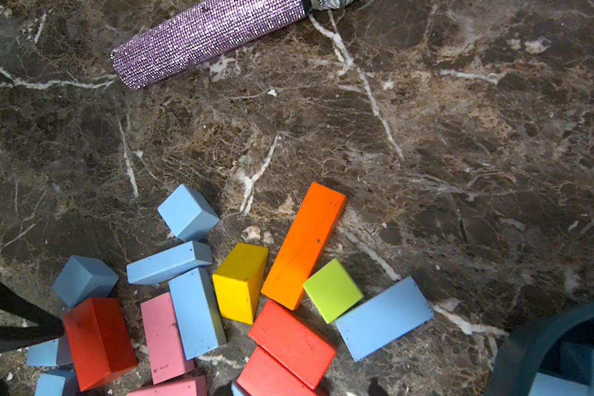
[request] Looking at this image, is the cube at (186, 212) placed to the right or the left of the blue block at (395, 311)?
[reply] Left.
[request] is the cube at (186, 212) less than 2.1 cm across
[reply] Nope.
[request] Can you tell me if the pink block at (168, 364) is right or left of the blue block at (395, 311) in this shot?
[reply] Left.
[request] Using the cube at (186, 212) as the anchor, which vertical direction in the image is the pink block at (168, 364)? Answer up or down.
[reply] Down.
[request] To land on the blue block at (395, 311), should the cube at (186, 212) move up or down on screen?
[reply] Down.
